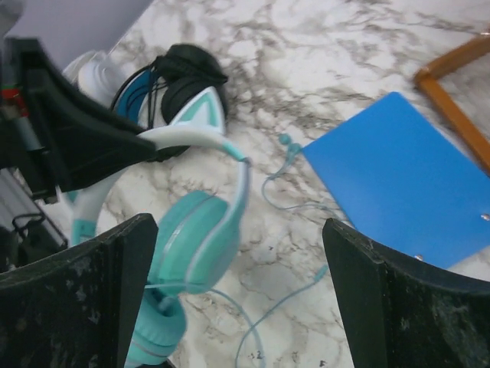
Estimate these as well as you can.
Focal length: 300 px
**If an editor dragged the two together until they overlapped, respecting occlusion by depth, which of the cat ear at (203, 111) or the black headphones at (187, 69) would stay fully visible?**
the cat ear

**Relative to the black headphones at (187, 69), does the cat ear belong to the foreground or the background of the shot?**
the foreground

